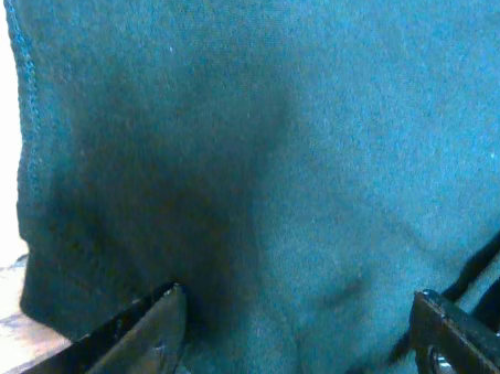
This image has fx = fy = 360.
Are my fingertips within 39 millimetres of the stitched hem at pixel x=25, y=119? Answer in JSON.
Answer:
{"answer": false}
